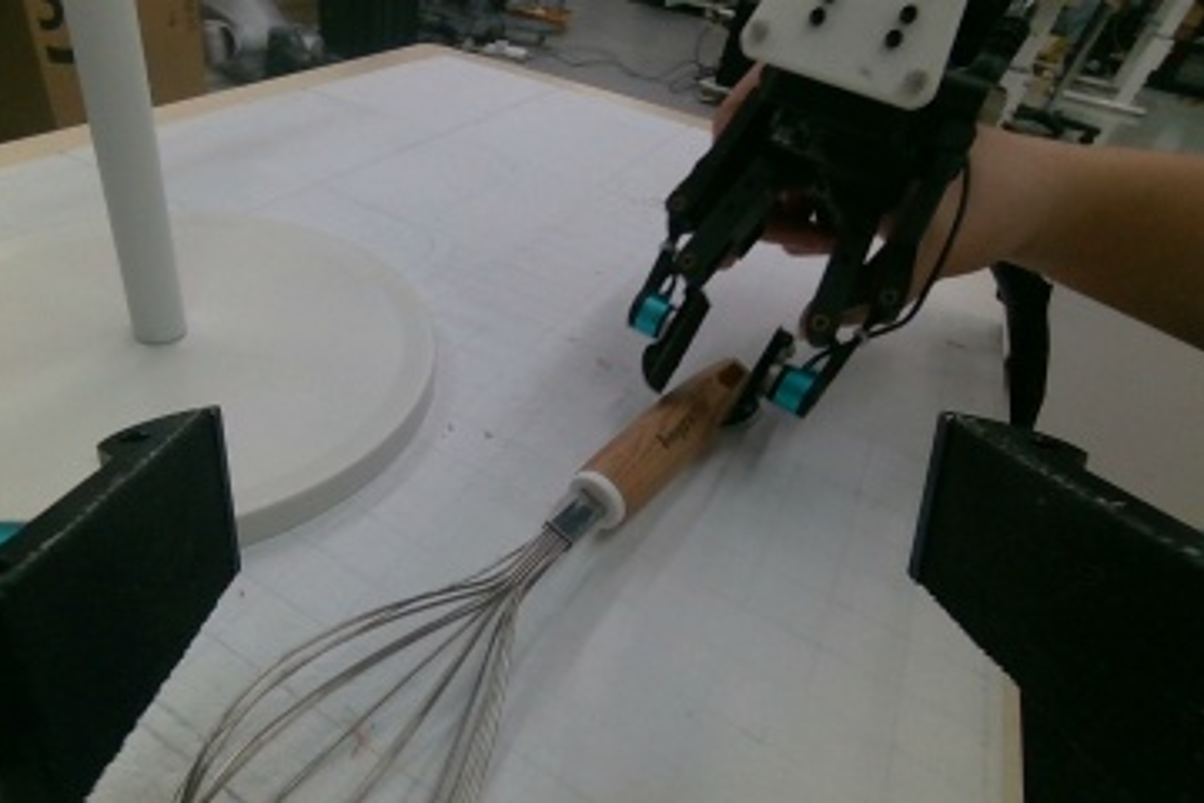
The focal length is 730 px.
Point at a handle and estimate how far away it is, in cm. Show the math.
Position in the image: (647, 453)
Edge pixels: (643, 415), (684, 459)
Size in pixels = √((684 - 643)² + (459 - 415)²) = 60 px
Physical size ≈ 2.1 cm
Distance = focal length · physical size / size in pixels = 730 · 2.1 / 60 = 25.6 cm
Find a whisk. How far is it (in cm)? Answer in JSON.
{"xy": [369, 710], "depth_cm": 18.2}
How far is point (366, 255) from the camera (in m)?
0.346
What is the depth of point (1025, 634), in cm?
7.8
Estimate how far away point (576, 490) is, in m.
0.236
